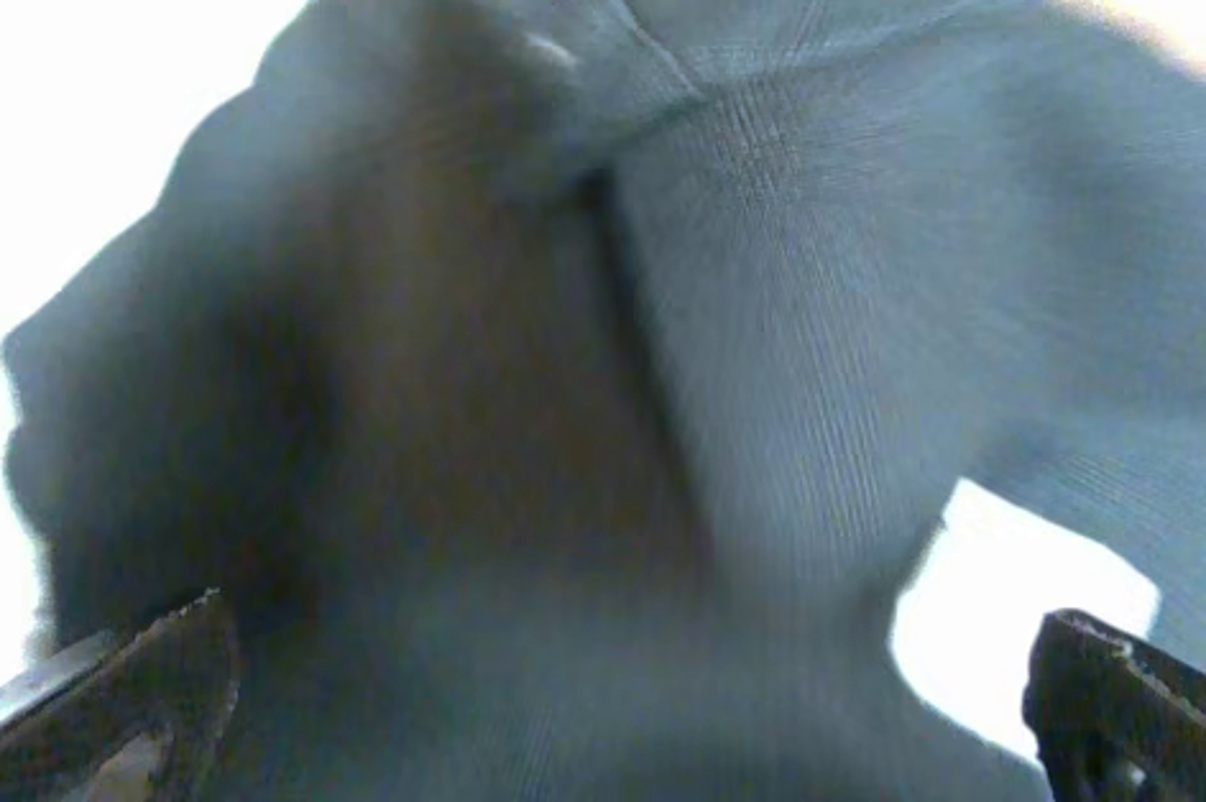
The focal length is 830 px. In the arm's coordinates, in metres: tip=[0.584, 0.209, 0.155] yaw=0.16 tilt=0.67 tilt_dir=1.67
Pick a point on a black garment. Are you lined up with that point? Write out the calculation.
Black garment: pixel (688, 236)
Going straight down, the gripper lands at: (607, 579)
Error right in the image: about 0.022 m
Error up in the image: about 0.093 m
Image right, in the arm's axes = (cos(yaw), sin(yaw)) = (cos(0.16), sin(0.16)) = (0.987, 0.159)
Image up, in the arm's axes = (-sin(yaw), cos(yaw)) = (-0.159, 0.987)
Move = error right * image right + error up * image up = 0.022 * (0.987, 0.159) + 0.093 * (-0.159, 0.987) = (0.007, 0.095) m
Goal = tip + move = (0.584, 0.209) + (0.007, 0.095) = (0.591, 0.304) m
Length of the move = sqrt(0.007^2 + 0.095^2) = 0.095 m
Lined up (within 0.02 m)? 0.095 >= 0.02, so no
